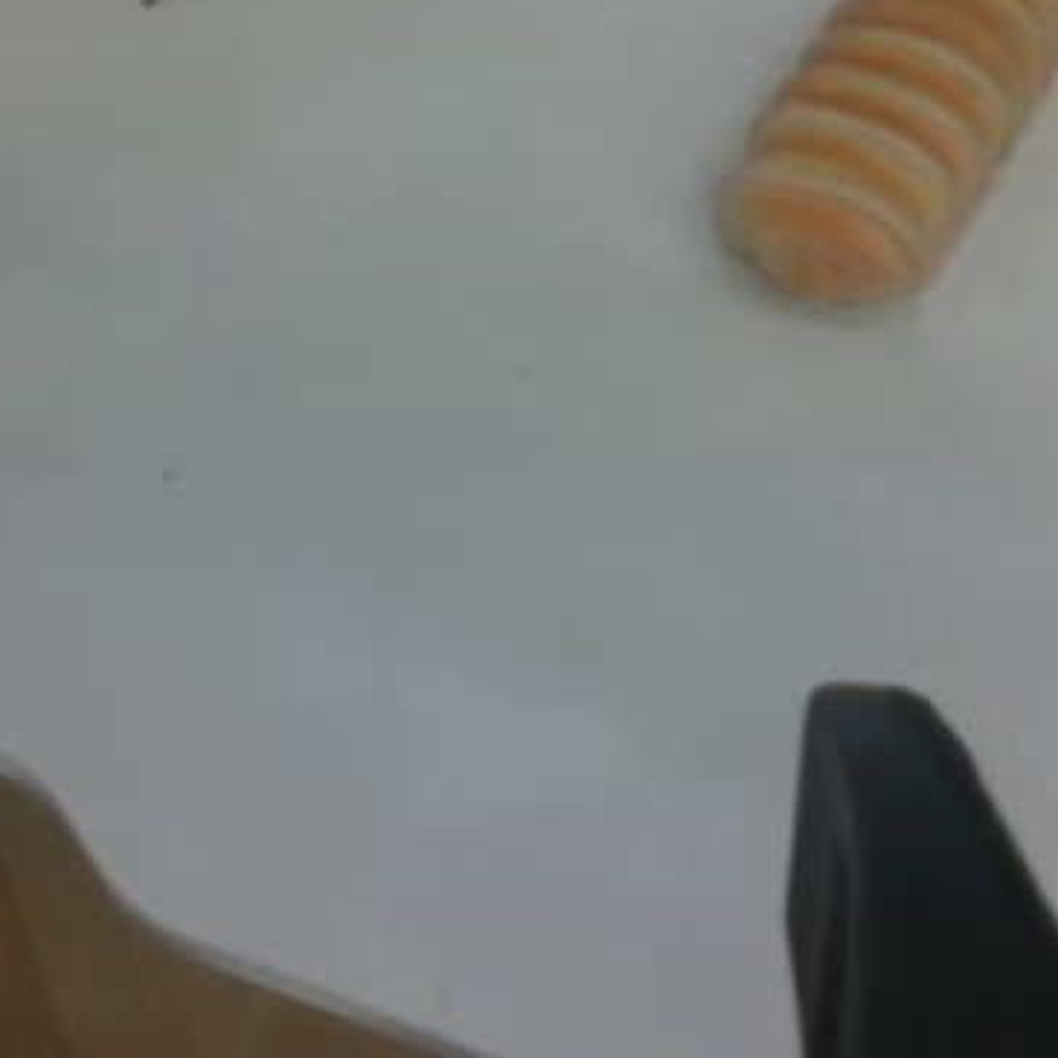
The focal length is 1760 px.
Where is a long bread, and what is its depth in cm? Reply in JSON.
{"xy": [902, 108], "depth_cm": 48.7}
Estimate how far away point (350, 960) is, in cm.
41.2
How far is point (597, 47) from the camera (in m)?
0.546
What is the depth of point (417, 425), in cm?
48.1
